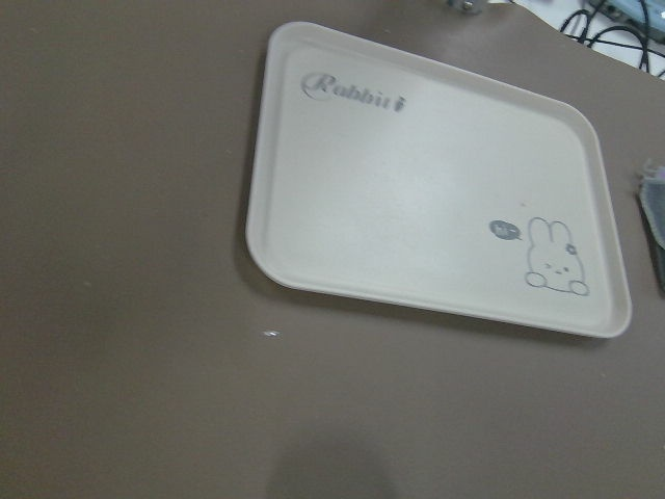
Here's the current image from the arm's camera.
Quick one: depth of the spot at pixel x=544, y=55? Use m.
0.487
The spot at pixel x=400, y=119 is how far from the spot at pixel x=127, y=141? Use m.
0.210
Is the spot at pixel x=204, y=88 less than 0.62 m from the camera?
yes
Please determine how far apart the spot at pixel x=544, y=55 and the spot at pixel x=204, y=88 are. Use m.
0.345
I need to know: is the spot at pixel x=400, y=119 over 0.2 m from the camera?
yes
